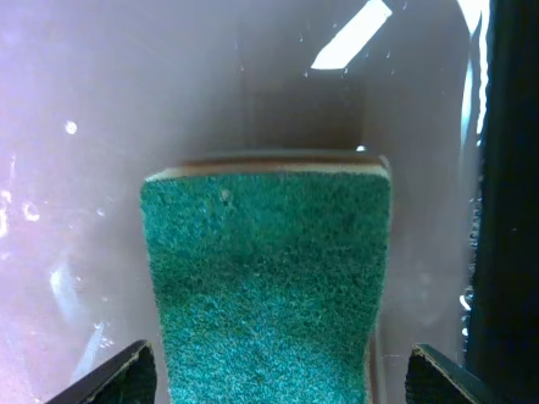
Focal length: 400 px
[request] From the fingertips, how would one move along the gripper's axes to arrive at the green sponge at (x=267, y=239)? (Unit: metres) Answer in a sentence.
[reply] Move 0.002 m to the left, 0.031 m up and 0.005 m forward.
